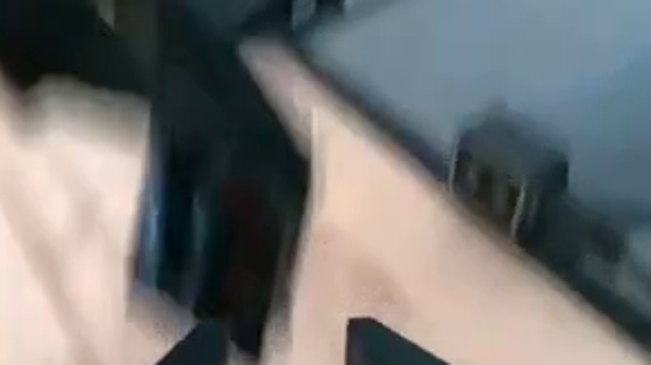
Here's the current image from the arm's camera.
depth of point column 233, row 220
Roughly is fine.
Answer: 17 centimeters.
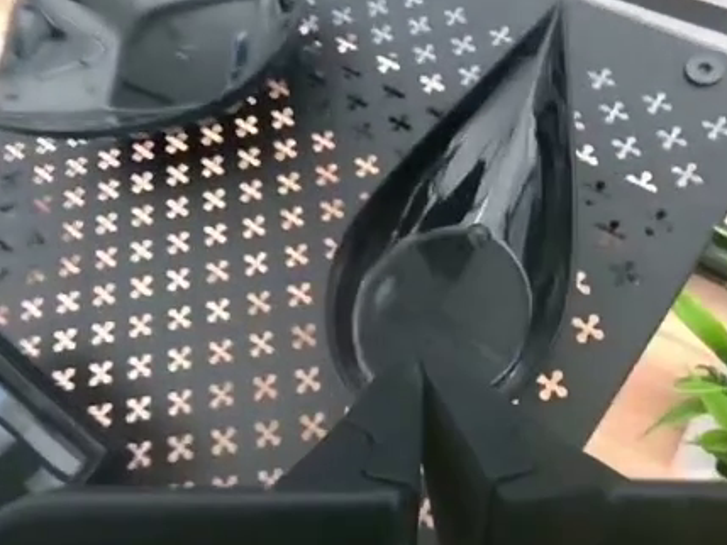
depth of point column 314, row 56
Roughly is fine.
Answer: 17 centimeters.
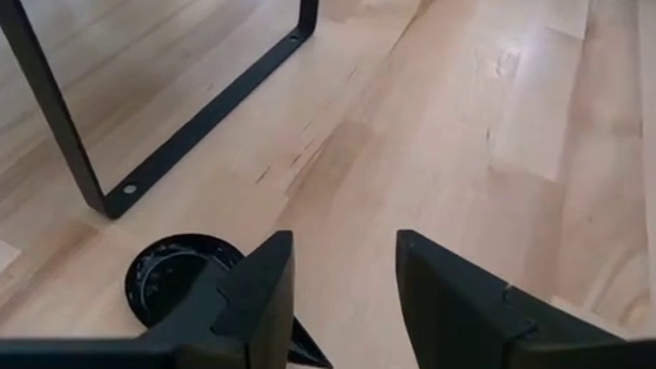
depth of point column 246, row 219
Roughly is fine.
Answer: 23 centimeters.
